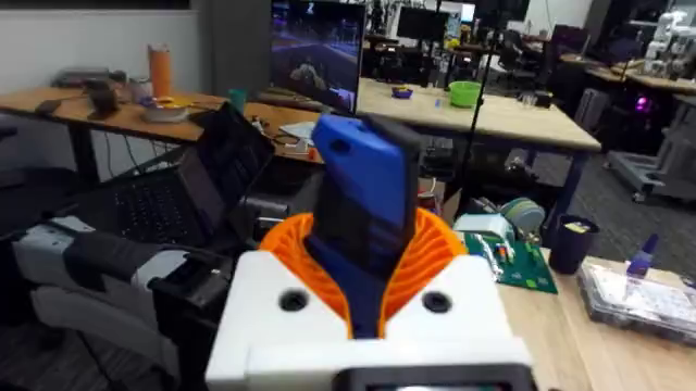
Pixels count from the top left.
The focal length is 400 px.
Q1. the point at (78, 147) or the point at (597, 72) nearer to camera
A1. point at (78, 147)

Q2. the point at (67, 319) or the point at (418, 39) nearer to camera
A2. point at (67, 319)

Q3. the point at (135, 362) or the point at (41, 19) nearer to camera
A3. point at (135, 362)

